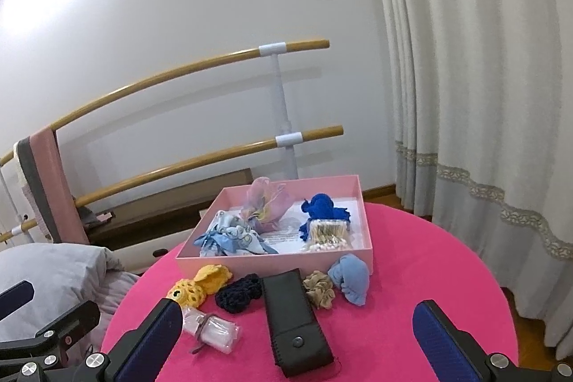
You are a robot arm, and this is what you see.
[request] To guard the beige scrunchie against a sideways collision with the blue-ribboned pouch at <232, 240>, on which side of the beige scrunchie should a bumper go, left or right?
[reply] left
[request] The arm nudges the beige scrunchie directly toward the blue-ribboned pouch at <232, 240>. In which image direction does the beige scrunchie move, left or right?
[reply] left
